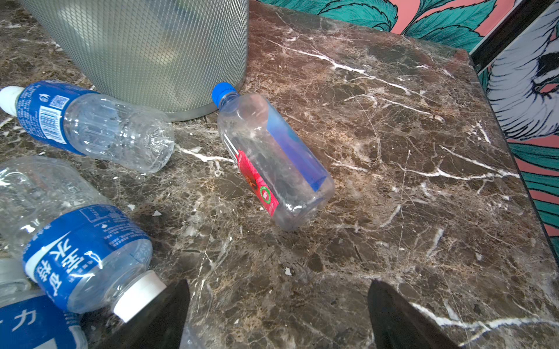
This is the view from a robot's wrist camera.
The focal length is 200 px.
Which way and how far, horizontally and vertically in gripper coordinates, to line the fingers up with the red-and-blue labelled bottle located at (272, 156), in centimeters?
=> 0.2 centimeters left and 2.4 centimeters up
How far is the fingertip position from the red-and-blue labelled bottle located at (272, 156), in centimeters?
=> approximately 11.2 centimeters
